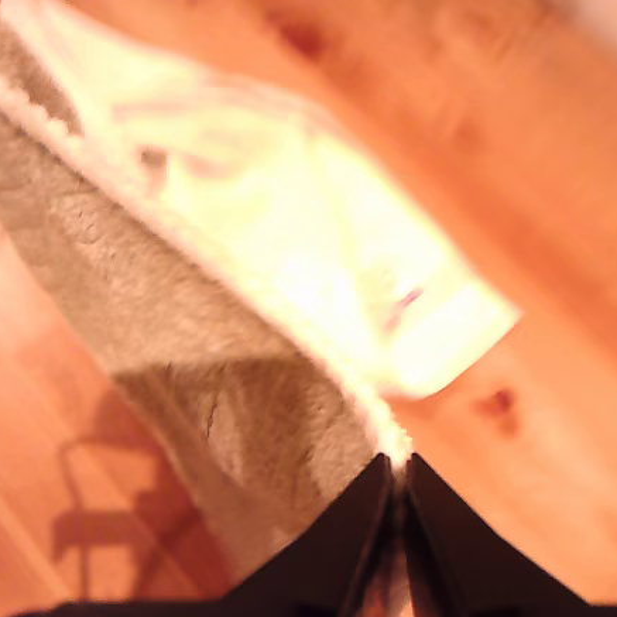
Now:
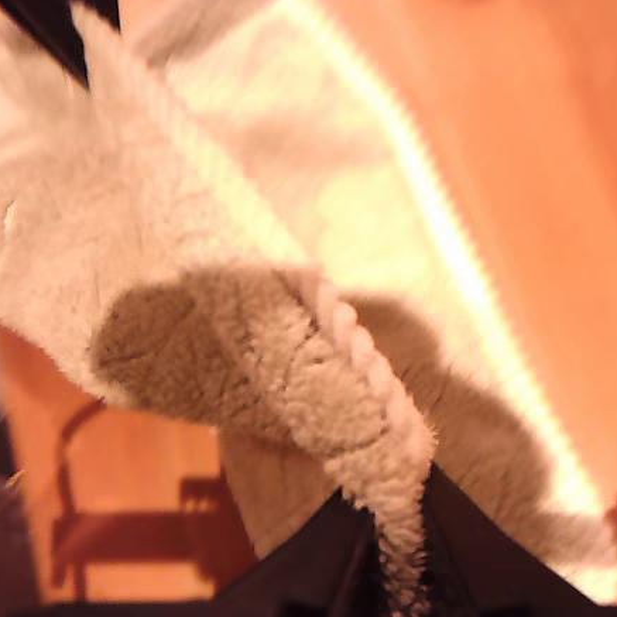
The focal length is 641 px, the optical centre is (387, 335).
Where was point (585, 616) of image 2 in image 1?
on the gripper
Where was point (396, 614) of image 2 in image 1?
moved
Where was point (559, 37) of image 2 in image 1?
[70, 372]
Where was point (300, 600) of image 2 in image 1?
on the gripper
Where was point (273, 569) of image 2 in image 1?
on the gripper
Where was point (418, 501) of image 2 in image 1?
on the gripper
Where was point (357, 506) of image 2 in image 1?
on the gripper
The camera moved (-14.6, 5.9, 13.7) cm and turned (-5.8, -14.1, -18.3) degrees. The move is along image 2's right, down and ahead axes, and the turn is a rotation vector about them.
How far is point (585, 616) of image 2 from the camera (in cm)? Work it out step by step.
In image 1: it moves with the camera, so can't triangulate
Depth ≈ 5.6 cm
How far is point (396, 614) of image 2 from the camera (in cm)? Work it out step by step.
In image 1: it moved, so can't triangulate
Depth ≈ 10.6 cm
